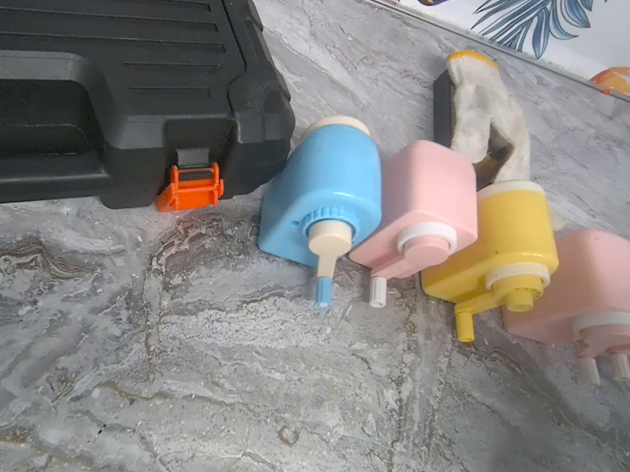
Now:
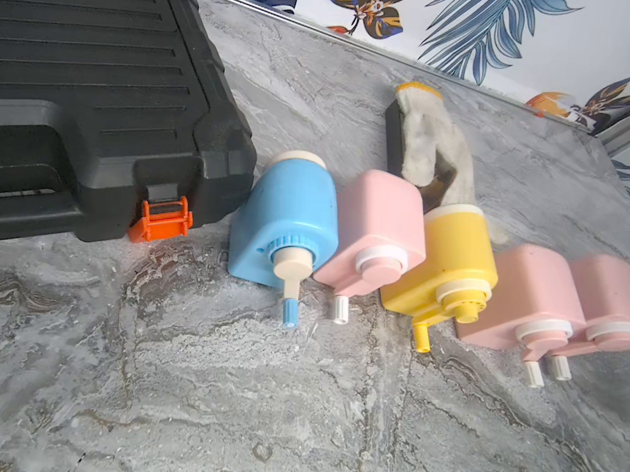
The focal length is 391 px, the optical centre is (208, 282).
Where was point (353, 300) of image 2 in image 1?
[391, 282]
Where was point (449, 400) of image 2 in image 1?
[491, 394]
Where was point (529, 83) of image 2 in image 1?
[596, 56]
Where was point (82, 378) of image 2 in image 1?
[104, 349]
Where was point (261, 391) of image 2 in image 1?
[289, 373]
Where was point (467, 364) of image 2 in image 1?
[513, 357]
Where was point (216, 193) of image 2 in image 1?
[250, 160]
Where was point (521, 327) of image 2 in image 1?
[580, 319]
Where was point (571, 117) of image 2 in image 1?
out of view
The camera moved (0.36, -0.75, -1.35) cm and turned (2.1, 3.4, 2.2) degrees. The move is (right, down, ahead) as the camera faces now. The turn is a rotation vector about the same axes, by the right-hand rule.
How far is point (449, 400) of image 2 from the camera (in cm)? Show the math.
Match in image 1: (491, 394)
Lens distortion: small, but non-square pixels can throw off triangulation
Estimated depth ≈ 33.1 cm
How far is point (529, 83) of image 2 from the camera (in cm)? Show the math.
Match in image 1: (596, 56)
Lens distortion: small, but non-square pixels can throw off triangulation
Estimated depth ≈ 61.0 cm
